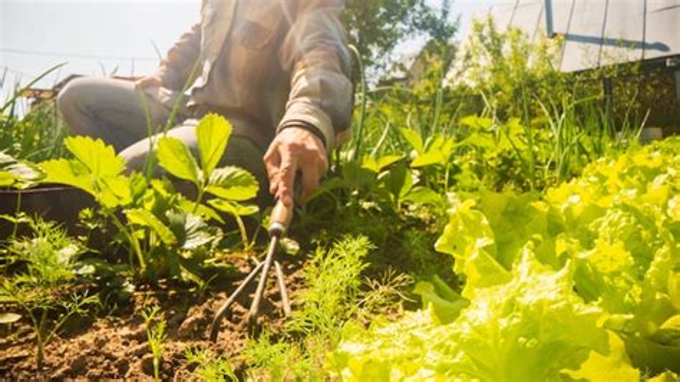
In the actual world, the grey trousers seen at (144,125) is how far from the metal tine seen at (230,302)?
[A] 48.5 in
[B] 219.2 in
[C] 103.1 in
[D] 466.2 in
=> A
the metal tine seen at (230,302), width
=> 0.3 in.
